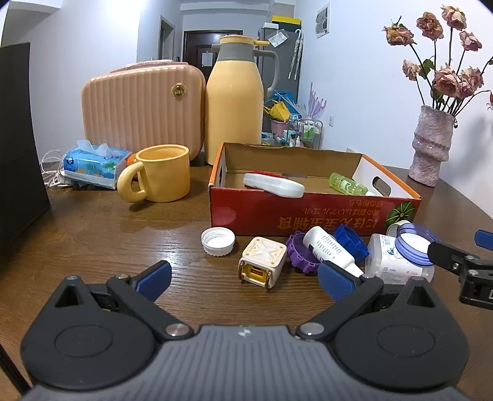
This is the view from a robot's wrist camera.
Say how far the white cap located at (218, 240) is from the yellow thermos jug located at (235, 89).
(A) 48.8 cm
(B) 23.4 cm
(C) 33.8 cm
C
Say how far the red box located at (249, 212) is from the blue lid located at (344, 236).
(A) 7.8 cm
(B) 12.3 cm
B
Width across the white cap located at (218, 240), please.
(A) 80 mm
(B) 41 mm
B
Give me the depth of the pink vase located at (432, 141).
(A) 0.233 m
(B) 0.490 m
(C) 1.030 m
B
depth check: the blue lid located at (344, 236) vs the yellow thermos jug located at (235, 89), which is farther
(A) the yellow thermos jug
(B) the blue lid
A
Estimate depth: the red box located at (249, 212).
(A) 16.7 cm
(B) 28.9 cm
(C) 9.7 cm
B
